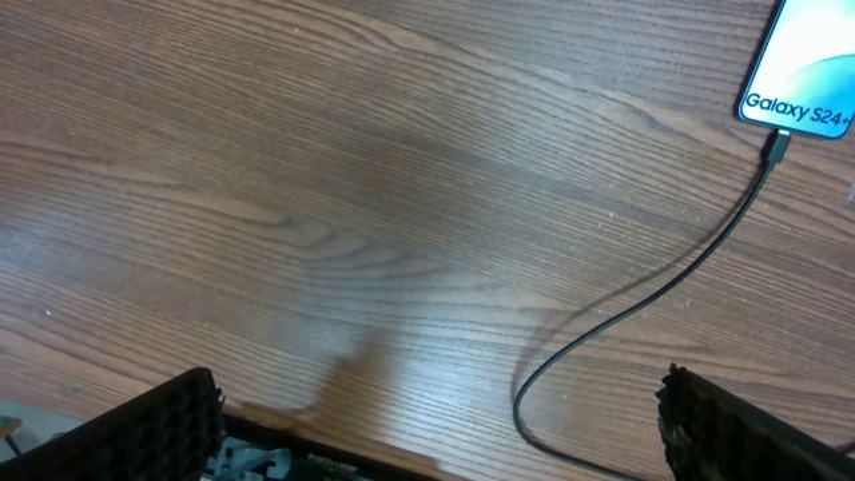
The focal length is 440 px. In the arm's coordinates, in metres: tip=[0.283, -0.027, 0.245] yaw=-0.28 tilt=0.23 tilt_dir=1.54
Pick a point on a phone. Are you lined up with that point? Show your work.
Phone: pixel (799, 88)
Spot straight below the gripper: (445, 209)
Offset right in the image ≈ 0.241 m
Offset up in the image ≈ 0.091 m
Image right, in the arm's axes = (cos(yaw), sin(yaw)) = (cos(-0.28), sin(-0.28)) = (0.961, -0.276)
Image up, in the arm's axes = (-sin(yaw), cos(yaw)) = (0.276, 0.961)
Move = offset right × image right + offset up × image up = 0.241 × (0.961, -0.276) + 0.091 × (0.276, 0.961) = (0.257, 0.021) m
Target = tip + move = (0.283, -0.027) + (0.257, 0.021) = (0.540, -0.006) m
Length of the move = √(0.257² + 0.021²) = 0.258 m
Lined up (within 0.02 m)? 0.258 ≥ 0.02, so no
